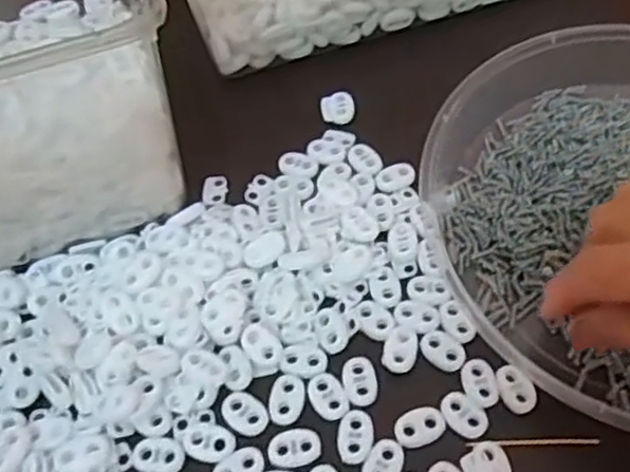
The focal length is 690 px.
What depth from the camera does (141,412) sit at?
32.1 centimetres

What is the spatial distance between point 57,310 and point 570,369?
24.5 centimetres

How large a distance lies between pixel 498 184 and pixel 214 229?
0.501 ft

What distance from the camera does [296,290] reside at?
345mm

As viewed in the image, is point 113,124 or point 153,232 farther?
point 153,232

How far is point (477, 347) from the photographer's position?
32.4cm

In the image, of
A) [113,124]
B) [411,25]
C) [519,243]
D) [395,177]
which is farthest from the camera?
[411,25]

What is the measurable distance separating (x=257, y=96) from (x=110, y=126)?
133 mm

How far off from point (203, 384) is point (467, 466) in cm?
12.3

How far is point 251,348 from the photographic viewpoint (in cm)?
33.1

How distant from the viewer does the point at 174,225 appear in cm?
37.0

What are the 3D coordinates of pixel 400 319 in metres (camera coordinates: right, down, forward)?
(0.042, 0.040, 0.336)

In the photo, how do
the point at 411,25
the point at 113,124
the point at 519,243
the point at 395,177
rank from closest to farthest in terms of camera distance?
the point at 113,124, the point at 519,243, the point at 395,177, the point at 411,25

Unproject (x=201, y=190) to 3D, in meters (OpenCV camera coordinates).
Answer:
(-0.061, -0.026, 0.390)

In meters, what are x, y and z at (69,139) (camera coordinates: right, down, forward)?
(-0.105, -0.042, 0.312)

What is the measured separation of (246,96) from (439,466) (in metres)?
0.245

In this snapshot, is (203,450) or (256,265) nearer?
(203,450)

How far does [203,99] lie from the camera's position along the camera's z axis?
43.3 cm

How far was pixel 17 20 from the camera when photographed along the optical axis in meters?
0.470

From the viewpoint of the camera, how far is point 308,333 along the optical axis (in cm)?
33.5

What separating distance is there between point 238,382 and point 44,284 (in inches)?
4.36

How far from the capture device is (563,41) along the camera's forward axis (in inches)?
15.09

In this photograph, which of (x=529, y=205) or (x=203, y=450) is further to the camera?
(x=529, y=205)
